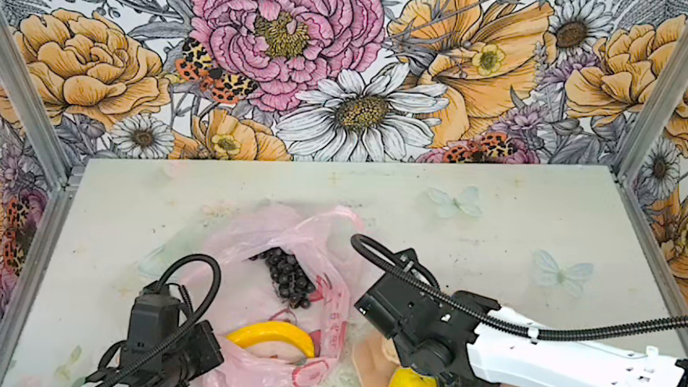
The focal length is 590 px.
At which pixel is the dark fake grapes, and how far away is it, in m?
(294, 284), 1.020 m
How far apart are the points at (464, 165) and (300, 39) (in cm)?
45.9
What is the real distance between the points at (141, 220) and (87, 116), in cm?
23.4
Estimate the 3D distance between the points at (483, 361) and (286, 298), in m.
0.481
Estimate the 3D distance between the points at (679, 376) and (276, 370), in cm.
55.3
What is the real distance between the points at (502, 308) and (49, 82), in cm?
92.9
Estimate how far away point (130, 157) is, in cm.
125.8
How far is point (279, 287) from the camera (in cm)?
102.5
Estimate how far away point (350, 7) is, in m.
1.004
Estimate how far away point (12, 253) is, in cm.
110.4
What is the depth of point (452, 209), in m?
1.190
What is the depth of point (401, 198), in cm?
121.9
